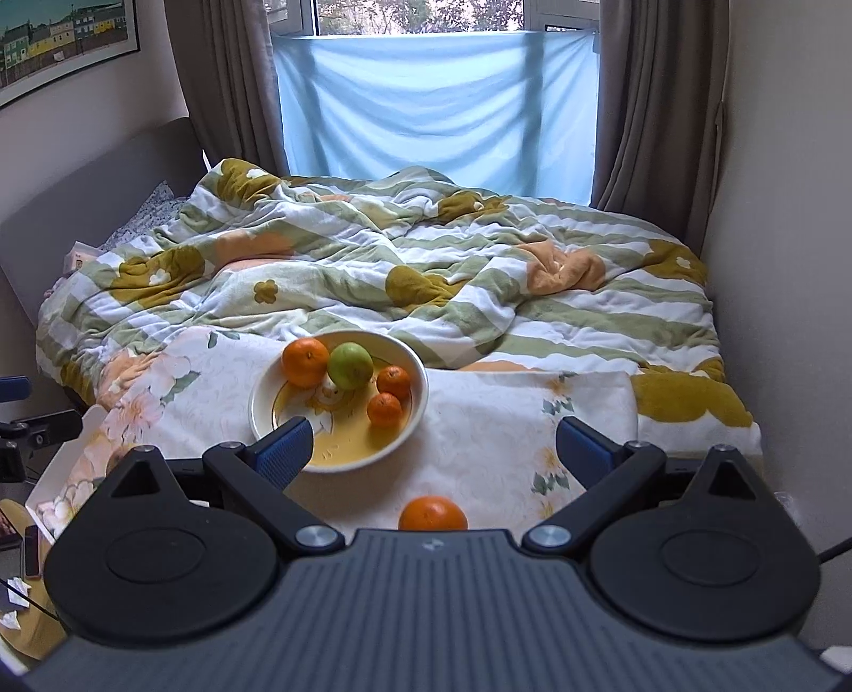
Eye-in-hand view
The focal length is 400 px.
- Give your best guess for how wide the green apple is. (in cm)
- 5.1 centimeters
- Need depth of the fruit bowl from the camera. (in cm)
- 39.0 centimeters
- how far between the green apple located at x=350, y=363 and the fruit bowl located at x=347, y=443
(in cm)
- 8.5 centimeters
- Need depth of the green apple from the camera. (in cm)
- 42.0 centimeters
